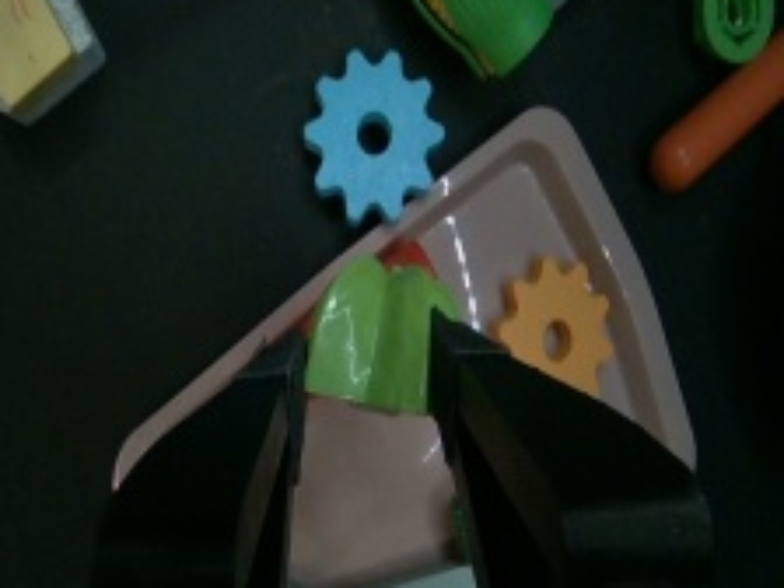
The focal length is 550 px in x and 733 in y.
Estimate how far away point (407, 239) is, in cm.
20.2
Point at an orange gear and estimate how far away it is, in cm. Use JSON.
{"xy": [554, 316], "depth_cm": 20.6}
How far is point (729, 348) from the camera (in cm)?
22.9
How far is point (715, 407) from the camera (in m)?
0.228
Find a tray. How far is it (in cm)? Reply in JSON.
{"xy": [372, 495], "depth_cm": 20.9}
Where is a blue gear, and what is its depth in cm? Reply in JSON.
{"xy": [376, 134], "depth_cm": 20.4}
